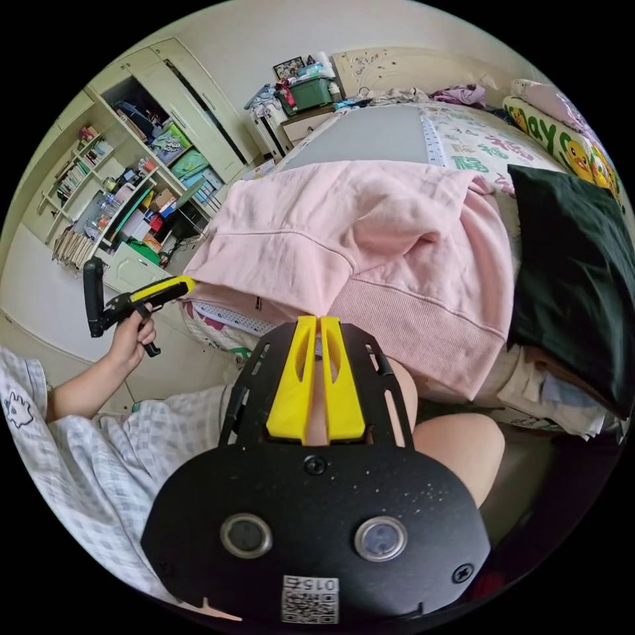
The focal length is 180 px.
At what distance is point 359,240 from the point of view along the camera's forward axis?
232mm

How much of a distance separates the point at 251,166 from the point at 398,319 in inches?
118.97

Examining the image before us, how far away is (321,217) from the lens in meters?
0.257

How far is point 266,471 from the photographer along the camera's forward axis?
41 millimetres

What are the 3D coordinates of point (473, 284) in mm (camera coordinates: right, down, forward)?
(197, -43, 177)

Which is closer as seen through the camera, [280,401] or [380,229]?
[280,401]

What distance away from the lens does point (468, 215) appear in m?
0.198

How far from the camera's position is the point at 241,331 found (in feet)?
1.136

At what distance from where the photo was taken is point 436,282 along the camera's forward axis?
0.610ft

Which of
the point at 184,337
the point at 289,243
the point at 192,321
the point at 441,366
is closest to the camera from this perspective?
the point at 441,366

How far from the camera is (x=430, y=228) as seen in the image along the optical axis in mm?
190

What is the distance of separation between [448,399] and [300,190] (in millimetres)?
437

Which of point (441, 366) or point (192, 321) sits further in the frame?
point (192, 321)

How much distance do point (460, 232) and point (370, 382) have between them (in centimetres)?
26.9

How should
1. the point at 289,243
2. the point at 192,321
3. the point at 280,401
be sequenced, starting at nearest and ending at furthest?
the point at 280,401
the point at 289,243
the point at 192,321

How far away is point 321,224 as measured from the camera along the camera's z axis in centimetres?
25.2

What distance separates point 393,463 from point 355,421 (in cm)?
2.1

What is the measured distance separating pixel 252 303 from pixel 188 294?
212 mm

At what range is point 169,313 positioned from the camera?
1425 mm

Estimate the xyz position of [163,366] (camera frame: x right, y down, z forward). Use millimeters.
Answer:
(-1306, 395, 1220)

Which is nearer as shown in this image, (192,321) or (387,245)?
(387,245)

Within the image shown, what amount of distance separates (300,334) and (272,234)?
22.5 cm

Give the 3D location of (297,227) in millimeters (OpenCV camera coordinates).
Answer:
(-28, -137, 255)
